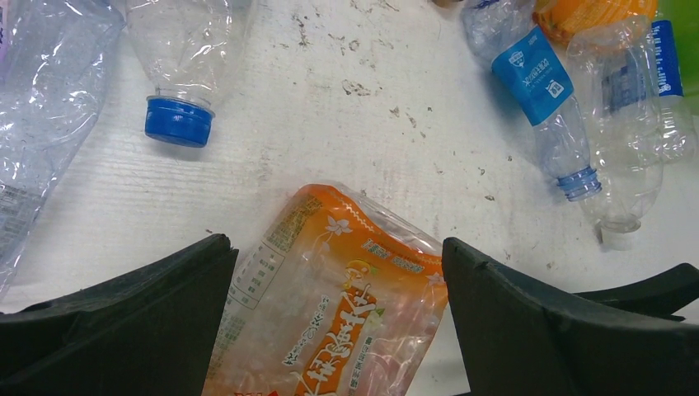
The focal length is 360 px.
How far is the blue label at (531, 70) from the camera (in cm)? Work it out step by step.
Real size: about 6.2 cm
Edge pixels: (513, 45), (558, 107)
Size in pixels = sqrt((558 - 513)^2 + (107 - 45)^2) = 77 px
Distance = focal length * real size / size in pixels = 360 * 6.2 / 77 = 29.0 cm
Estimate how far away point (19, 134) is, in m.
0.170
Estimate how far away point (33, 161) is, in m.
0.172
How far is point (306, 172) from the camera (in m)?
0.234
